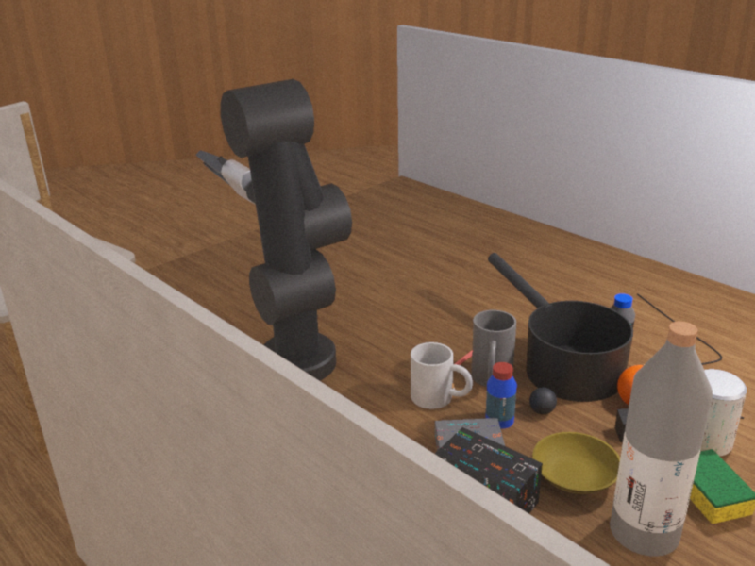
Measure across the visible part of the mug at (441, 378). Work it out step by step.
Actual size ≈ 10.1 cm
Opposite edges: (441, 344), (441, 407)
Apparent size = 407 − 344 = 63 px
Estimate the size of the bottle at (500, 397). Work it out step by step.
Actual size ≈ 10.2 cm
Opposite edges: (499, 425), (502, 362)
Apparent size = √((502 − 499)² + (425 − 362)²) = 63 px
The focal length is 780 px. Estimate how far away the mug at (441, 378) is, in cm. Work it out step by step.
Distance from the camera = focal length × actual size / apparent size = 780 × 10.1 / 63 = 125.0 cm
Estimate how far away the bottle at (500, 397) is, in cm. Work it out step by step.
Distance from the camera = focal length × actual size / apparent size = 780 × 10.2 / 63 = 126.3 cm
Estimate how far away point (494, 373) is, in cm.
117.6
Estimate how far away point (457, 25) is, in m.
4.254
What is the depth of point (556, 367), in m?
1.250
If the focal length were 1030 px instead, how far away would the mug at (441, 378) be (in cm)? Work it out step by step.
Distance from the camera = focal length × actual size / apparent size = 1030 × 10.1 / 63 = 165.1 cm
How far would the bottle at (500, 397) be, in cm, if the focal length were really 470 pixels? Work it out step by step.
Distance from the camera = focal length × actual size / apparent size = 470 × 10.2 / 63 = 76.1 cm
